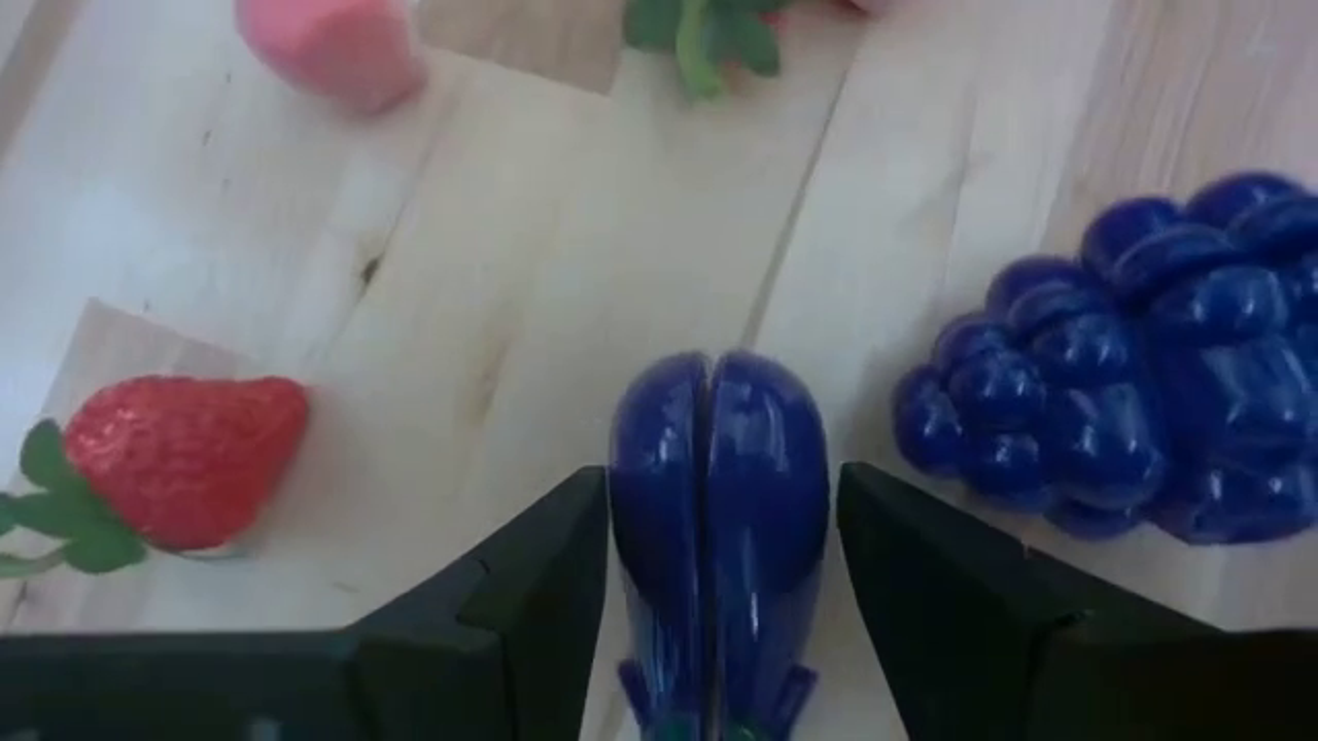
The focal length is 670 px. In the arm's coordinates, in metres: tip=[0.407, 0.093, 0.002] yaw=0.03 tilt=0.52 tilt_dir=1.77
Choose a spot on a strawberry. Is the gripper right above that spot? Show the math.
Strawberry: pixel (178, 457)
Where the gripper would land: (725, 487)
Gap right in the image ≈ -0.088 m
Gap up in the image ≈ 0.004 m
Image right, in the arm's axes = (cos(yaw), sin(yaw)) = (cos(0.03), sin(0.03)) = (1.000, 0.030)
Image up, in the arm's axes = (-sin(yaw), cos(yaw)) = (-0.030, 1.000)
Move = gap right * image right + gap up * image up = -0.088 * (1.000, 0.030) + 0.004 * (-0.030, 1.000) = (-0.088, 0.001) m
Goal = tip + move = (0.407, 0.093) + (-0.088, 0.001) = (0.319, 0.094) m
Distance to move = sqrt((-0.088)^2 + 0.001^2) = 0.088 m
Lined up (within 0.02 m)? 0.088 >= 0.02, so no
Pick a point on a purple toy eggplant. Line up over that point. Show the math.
Purple toy eggplant: pixel (717, 513)
Where the gripper would land: (725, 487)
Gap right in the image ≈ -0.001 m
Gap up in the image ≈ -0.004 m
Image right, in the arm's axes = (cos(yaw), sin(yaw)) = (cos(0.03), sin(0.03)) = (1.000, 0.030)
Image up, in the arm's axes = (-sin(yaw), cos(yaw)) = (-0.030, 1.000)
Move = gap right * image right + gap up * image up = -0.001 * (1.000, 0.030) + (-0.004) * (-0.030, 1.000) = (-0.001, -0.004) m
Goal = tip + move = (0.407, 0.093) + (-0.001, -0.004) = (0.406, 0.089) m
Distance to move = sqrt((-0.001)^2 + (-0.004)^2) = 0.004 m
Already lined up (within 0.02 m)? 0.004 < 0.02, so yes
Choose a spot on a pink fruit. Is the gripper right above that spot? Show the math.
Pink fruit: pixel (330, 48)
Where the gripper would land: (725, 487)
Gap right in the image ≈ -0.069 m
Gap up in the image ≈ 0.076 m
Image right, in the arm's axes = (cos(yaw), sin(yaw)) = (cos(0.03), sin(0.03)) = (1.000, 0.030)
Image up, in the arm's axes = (-sin(yaw), cos(yaw)) = (-0.030, 1.000)
Move = gap right * image right + gap up * image up = -0.069 * (1.000, 0.030) + 0.076 * (-0.030, 1.000) = (-0.071, 0.074) m
Goal = tip + move = (0.407, 0.093) + (-0.071, 0.074) = (0.336, 0.167) m
Distance to move = sqrt((-0.071)^2 + 0.074^2) = 0.103 m
Lined up (within 0.02 m)? 0.103 >= 0.02, so no
